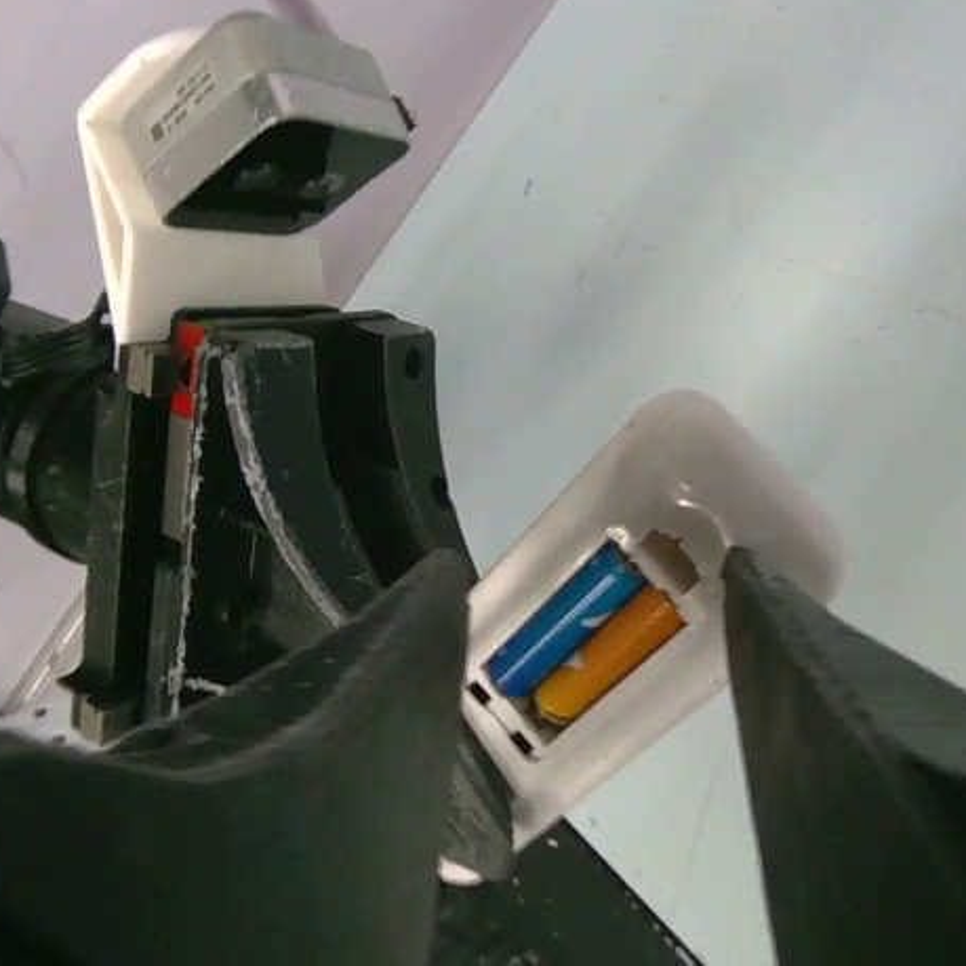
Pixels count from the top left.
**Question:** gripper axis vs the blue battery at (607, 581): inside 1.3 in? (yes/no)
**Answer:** Yes

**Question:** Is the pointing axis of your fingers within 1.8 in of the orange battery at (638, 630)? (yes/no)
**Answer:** Yes

